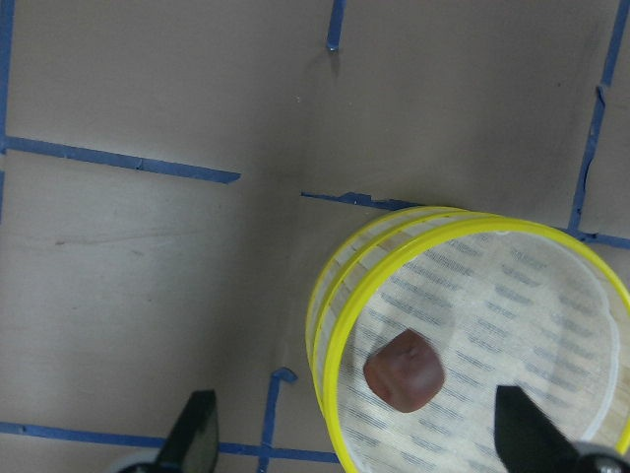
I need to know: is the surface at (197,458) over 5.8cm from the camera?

Yes

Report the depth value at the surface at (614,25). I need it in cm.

Around 39cm.

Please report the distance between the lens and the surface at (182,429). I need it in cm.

Around 12cm.

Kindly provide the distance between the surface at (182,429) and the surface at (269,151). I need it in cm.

28cm

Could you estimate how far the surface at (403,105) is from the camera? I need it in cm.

38cm from the camera.

